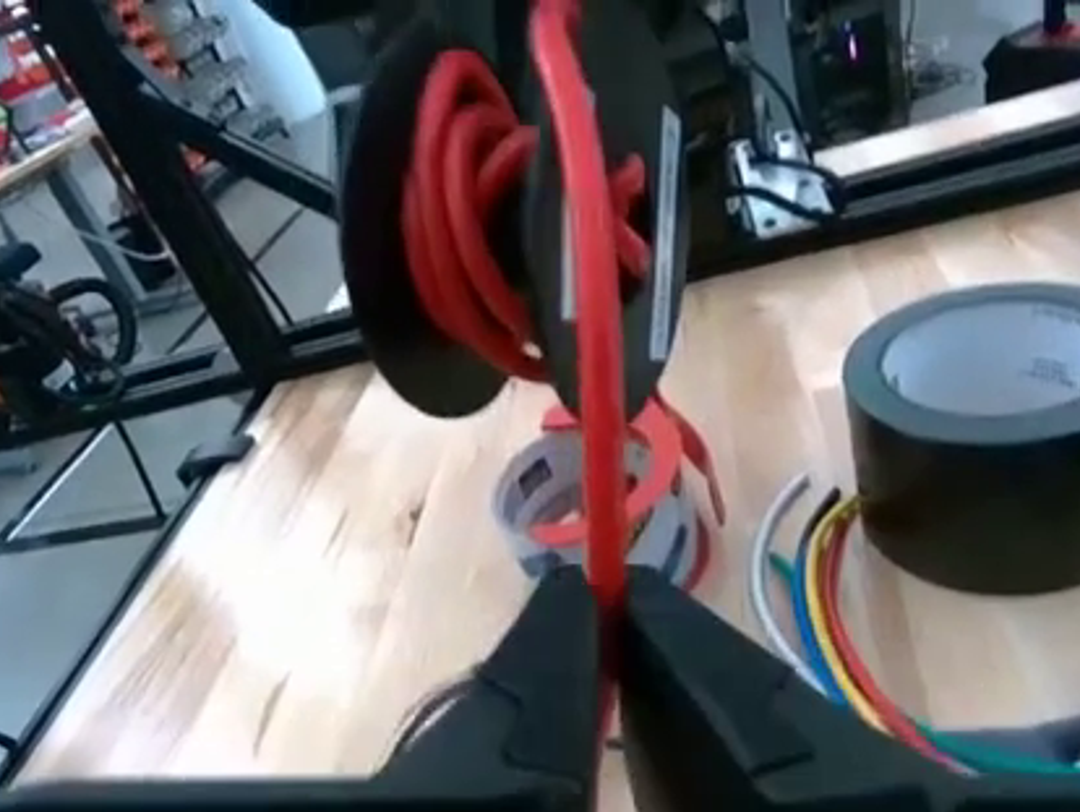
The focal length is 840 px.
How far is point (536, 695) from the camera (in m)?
0.069
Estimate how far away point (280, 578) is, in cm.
47.5
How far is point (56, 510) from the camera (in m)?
2.440
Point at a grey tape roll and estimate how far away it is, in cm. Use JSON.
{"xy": [1008, 374], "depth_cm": 30.9}
